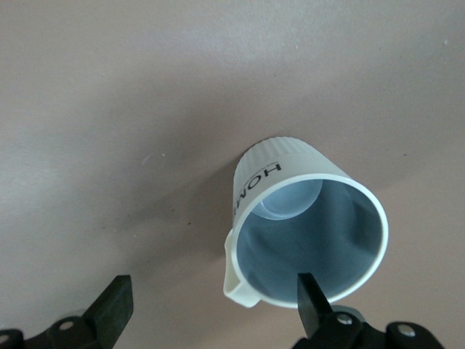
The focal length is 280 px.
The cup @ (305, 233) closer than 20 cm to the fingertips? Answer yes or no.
Yes
